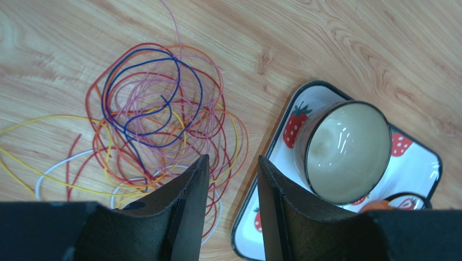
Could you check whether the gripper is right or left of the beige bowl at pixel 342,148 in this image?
Left
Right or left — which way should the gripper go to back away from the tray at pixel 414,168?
Left
